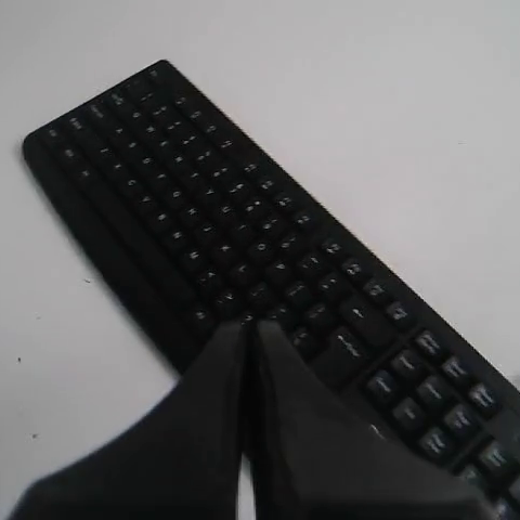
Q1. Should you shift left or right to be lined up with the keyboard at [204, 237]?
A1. left

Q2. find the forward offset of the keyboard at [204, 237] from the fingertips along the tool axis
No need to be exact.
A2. 23 cm

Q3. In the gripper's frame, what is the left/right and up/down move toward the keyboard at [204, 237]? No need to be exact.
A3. left 2 cm; down 5 cm

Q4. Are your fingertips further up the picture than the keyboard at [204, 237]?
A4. no

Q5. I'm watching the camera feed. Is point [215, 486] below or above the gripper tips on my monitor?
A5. below

